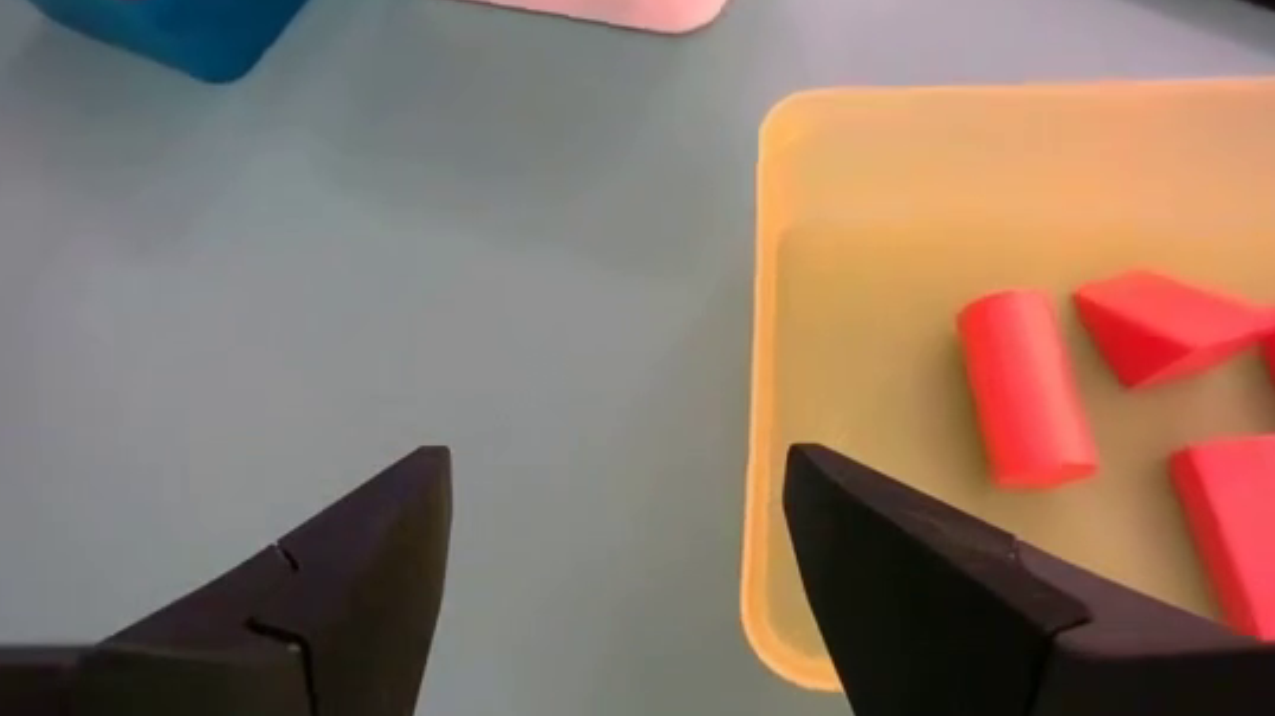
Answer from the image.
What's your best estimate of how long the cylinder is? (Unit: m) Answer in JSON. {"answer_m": 0.065}
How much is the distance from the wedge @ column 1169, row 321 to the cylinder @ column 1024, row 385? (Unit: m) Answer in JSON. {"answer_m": 0.051}
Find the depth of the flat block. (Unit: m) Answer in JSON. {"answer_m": 0.233}
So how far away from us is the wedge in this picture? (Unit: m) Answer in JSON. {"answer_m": 0.249}
